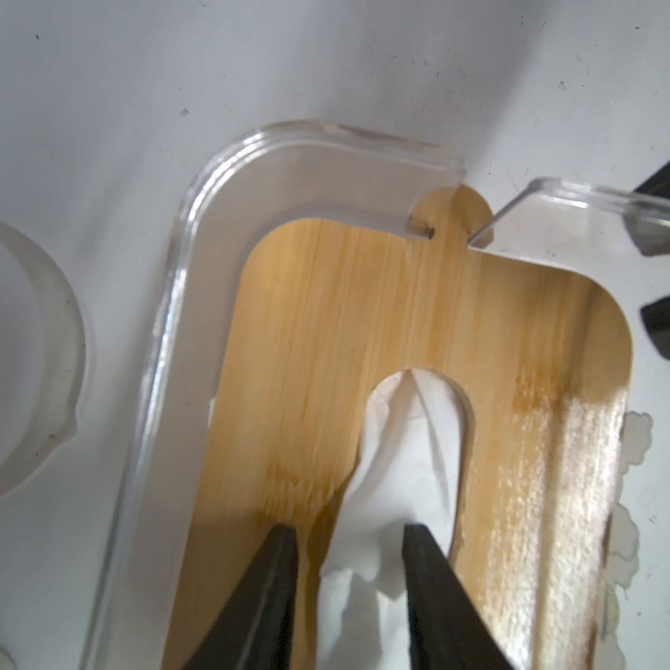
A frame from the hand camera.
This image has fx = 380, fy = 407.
To land the fingertips on the slotted bamboo board at (359, 303), translate the gripper zero centimetres to the right, five centimetres up and three centimetres forward.
